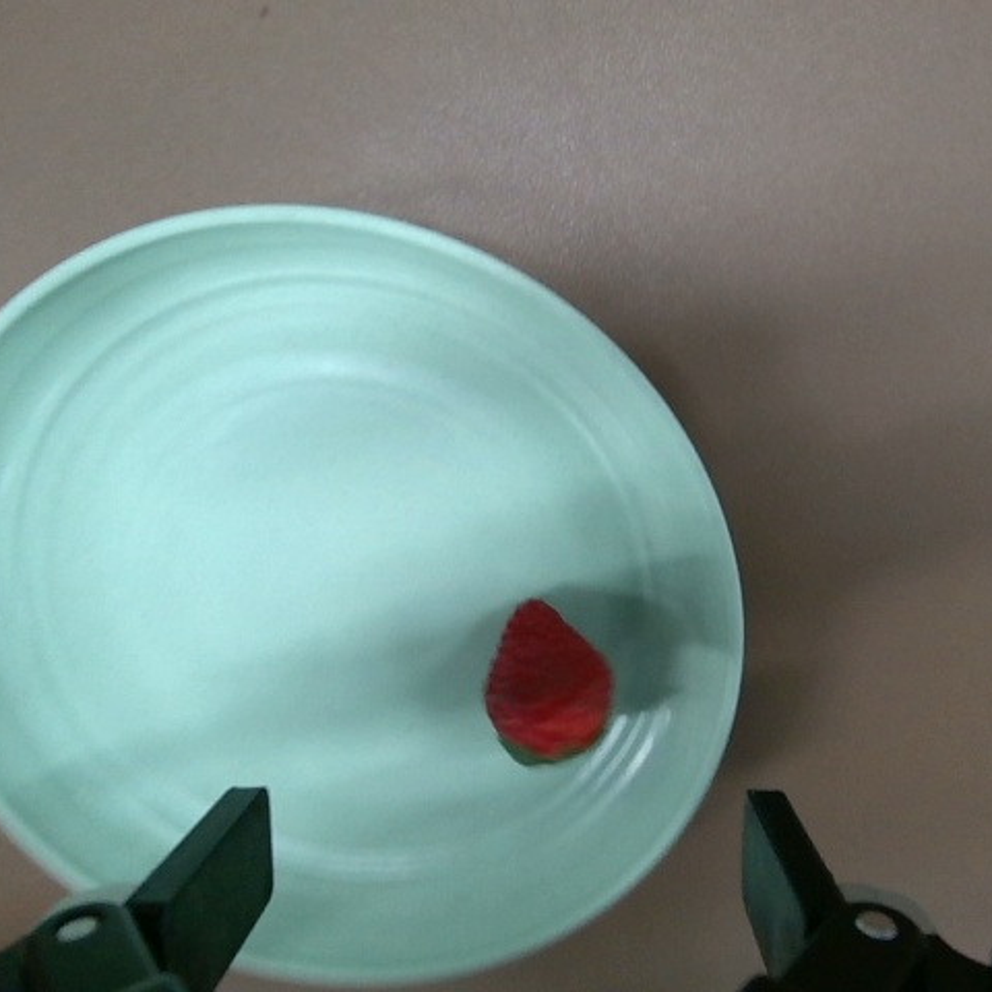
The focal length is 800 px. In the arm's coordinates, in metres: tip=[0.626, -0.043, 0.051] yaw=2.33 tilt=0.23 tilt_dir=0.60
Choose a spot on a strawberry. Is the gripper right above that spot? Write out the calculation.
Strawberry: at (550, 683)
Where the gripper would land: (519, 743)
Error right in the picture ≈ 0.007 m
Error up in the picture ≈ 0.012 m
Picture right, in the arm's axes = (cos(yaw), sin(yaw)) = (cos(2.33), sin(2.33)) = (-0.688, 0.725)
Picture up, in the arm's axes = (-sin(yaw), cos(yaw)) = (-0.725, -0.688)
Move = error right × picture right + error up × picture up = 0.007 × (-0.688, 0.725) + 0.012 × (-0.725, -0.688) = (-0.014, -0.003) m
Goal = tip + move = (0.626, -0.043) + (-0.014, -0.003) = (0.612, -0.046) m
Distance to move = √((-0.014)² + (-0.003)²) = 0.014 m
Lined up (within 0.02 m)? 0.014 < 0.02, so yes
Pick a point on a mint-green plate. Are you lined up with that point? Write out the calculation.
Mint-green plate: at (244, 484)
Where the gripper would land: (519, 743)
Error right in the picture ≈ -0.068 m
Error up in the picture ≈ 0.055 m
Picture right, in the arm's axes = (cos(yaw), sin(yaw)) = (cos(2.33), sin(2.33)) = (-0.688, 0.725)
Picture up, in the arm's axes = (-sin(yaw), cos(yaw)) = (-0.725, -0.688)
Move = error right × picture right + error up × picture up = -0.068 × (-0.688, 0.725) + 0.055 × (-0.725, -0.688) = (0.007, -0.087) m
Goal = tip + move = (0.626, -0.043) + (0.007, -0.087) = (0.633, -0.130) m
Distance to move = √(0.007² + (-0.087)²) = 0.087 m
Lined up (within 0.02 m)? 0.087 ≥ 0.02, so no
